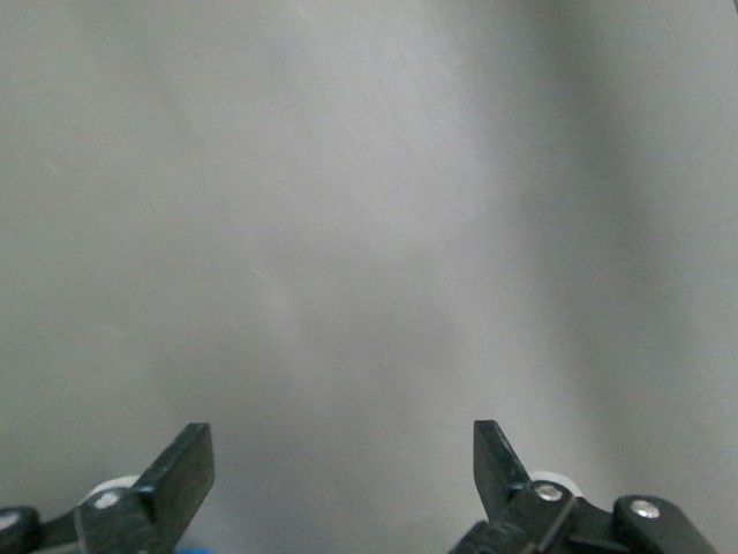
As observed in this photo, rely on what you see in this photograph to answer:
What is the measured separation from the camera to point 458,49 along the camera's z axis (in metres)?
0.350

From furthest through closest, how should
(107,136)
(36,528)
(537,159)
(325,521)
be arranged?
1. (325,521)
2. (107,136)
3. (537,159)
4. (36,528)

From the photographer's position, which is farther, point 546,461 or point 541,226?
point 546,461

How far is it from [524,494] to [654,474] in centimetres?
38.3

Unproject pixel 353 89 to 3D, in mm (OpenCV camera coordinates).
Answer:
(-16, -157, 364)

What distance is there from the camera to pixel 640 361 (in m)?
0.380

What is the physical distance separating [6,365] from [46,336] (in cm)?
5.8

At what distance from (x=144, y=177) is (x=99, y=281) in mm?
110

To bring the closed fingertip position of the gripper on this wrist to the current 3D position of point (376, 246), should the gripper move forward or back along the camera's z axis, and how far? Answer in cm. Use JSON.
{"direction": "forward", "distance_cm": 22.2}

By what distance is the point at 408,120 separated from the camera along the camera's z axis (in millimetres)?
364

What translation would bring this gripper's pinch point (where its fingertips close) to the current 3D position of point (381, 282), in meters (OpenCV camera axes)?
(0.018, -0.062, 0.227)

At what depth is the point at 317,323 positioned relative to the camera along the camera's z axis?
404mm

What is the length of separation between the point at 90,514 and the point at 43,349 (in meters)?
0.427

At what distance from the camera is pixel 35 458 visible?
1.518 ft

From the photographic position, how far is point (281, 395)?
42.1cm

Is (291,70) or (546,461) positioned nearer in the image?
(291,70)

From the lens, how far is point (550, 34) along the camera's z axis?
341mm

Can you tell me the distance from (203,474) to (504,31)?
0.362m

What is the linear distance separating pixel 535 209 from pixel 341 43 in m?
0.207

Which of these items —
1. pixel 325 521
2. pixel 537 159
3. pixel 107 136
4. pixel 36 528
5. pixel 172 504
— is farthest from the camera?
pixel 325 521

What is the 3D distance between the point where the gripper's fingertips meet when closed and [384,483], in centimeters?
29.5

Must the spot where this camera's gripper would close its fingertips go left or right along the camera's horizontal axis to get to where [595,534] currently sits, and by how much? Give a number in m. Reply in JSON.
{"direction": "right", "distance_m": 0.060}

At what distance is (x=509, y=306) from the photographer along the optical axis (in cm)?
38.4

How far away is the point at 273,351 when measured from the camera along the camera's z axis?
41.3 centimetres

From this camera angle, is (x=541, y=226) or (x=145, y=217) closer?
(x=541, y=226)

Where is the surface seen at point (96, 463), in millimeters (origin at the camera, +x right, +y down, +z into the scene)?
(-285, 187, 456)

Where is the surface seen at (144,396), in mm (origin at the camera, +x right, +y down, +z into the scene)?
(-224, 112, 436)
